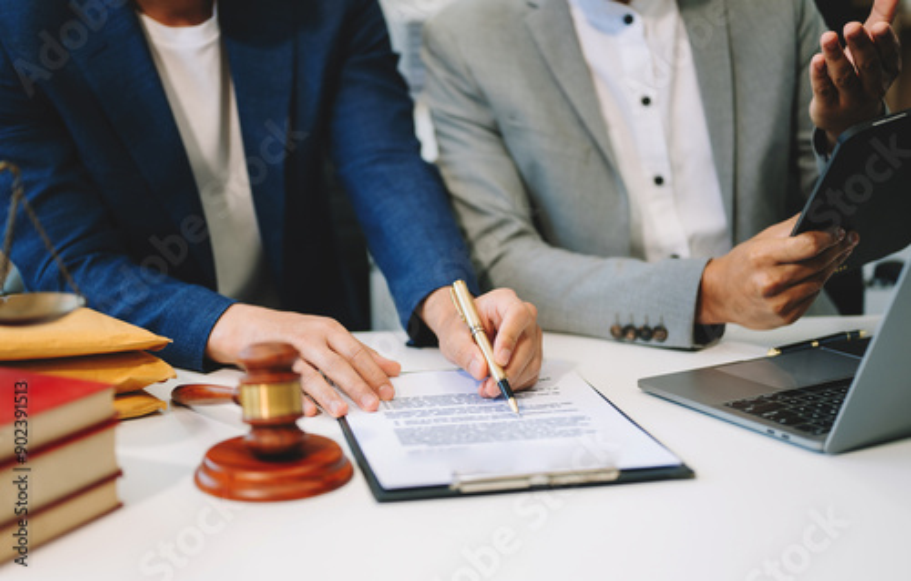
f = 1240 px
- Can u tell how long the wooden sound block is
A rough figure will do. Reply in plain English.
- It measures roughly 4 inches.
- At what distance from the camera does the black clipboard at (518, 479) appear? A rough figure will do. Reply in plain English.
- About 32 inches.
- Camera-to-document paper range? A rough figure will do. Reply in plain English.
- Roughly 35 inches.
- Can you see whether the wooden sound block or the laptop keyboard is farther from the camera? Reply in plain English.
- I think the laptop keyboard.
